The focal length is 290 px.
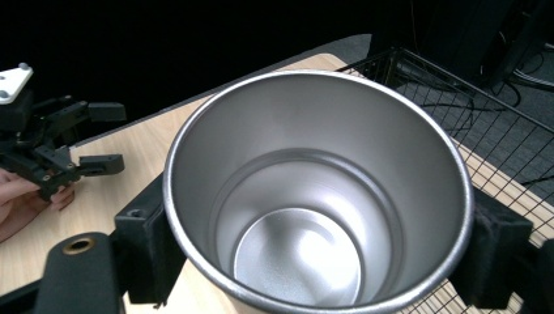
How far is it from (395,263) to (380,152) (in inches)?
1.35

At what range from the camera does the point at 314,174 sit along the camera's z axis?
111mm

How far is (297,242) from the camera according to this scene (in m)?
0.110

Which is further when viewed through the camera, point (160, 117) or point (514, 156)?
point (514, 156)

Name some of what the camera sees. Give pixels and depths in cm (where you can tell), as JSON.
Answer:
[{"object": "cup", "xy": [316, 190], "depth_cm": 11.4}, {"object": "basket", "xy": [495, 131]}]

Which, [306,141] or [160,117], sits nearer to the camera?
[306,141]

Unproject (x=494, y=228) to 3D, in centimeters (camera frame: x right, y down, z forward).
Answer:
(4.6, 1.5, 6.0)

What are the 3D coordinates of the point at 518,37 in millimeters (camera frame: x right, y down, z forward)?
(1123, -555, 1313)

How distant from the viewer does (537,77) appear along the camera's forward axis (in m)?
1.605

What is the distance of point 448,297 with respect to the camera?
0.924 ft

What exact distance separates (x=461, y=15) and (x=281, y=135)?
1629mm

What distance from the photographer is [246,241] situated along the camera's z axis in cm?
10.9

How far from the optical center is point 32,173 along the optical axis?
269 mm

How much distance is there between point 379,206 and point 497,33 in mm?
1608

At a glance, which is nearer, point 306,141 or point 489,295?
point 489,295

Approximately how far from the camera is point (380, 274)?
0.093m

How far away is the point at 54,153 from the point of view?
0.955 feet

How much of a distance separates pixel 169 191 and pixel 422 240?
0.065 metres
